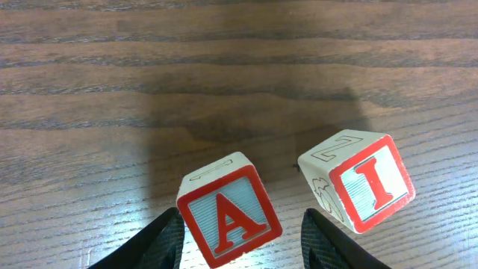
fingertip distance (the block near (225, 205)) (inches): 0.6
